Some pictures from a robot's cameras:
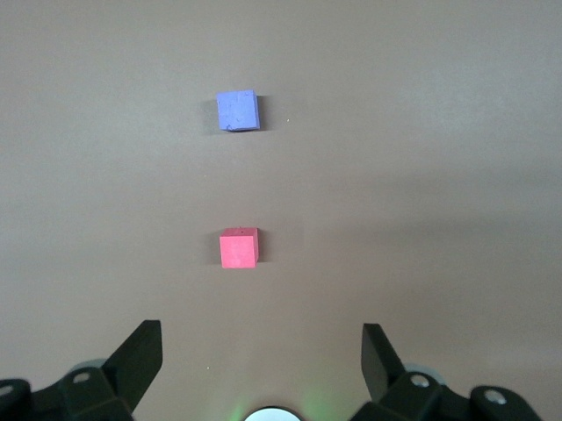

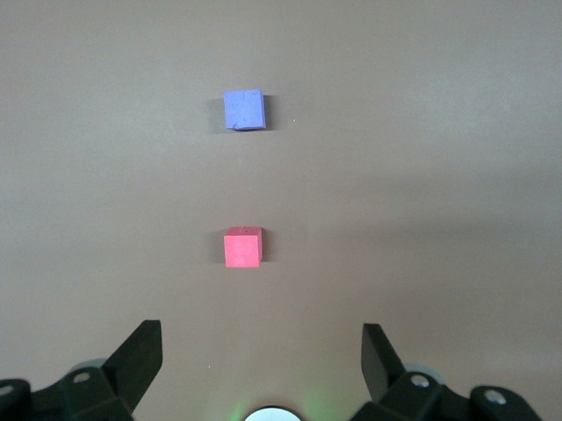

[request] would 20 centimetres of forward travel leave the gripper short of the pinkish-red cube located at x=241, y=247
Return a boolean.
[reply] True
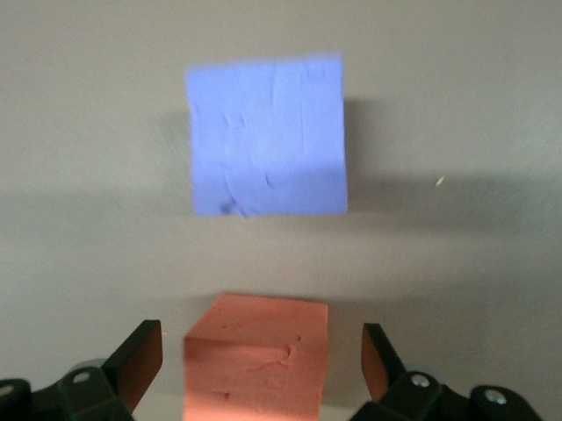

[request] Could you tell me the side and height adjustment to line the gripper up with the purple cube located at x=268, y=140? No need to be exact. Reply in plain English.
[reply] In the plane at right angles to the fingers, the tool must move to align with the purple cube located at x=268, y=140 by 0 centimetres to the right and 9 centimetres up.
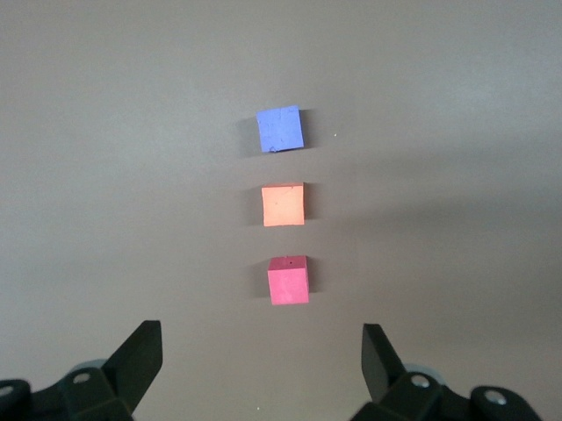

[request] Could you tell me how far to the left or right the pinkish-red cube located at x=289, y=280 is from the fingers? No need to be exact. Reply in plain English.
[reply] Taken left-right from the claw, the pinkish-red cube located at x=289, y=280 is located 2 centimetres to the right.
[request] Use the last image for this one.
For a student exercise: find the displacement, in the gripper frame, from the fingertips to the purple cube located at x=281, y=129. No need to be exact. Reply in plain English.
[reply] The displacement from the fingertips to the purple cube located at x=281, y=129 in the end-effector frame is 1 centimetre to the right, 16 centimetres up and 34 centimetres forward.
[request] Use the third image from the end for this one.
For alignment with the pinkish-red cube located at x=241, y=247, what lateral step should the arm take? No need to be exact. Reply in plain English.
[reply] To be in line with the pinkish-red cube located at x=241, y=247, the fingertips should slide 6 centimetres to the left.
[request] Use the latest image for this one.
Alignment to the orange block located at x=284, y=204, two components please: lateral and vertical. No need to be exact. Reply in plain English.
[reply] To line the gripper up with the orange block located at x=284, y=204, it should move 1 centimetre to the right and 5 centimetres up.
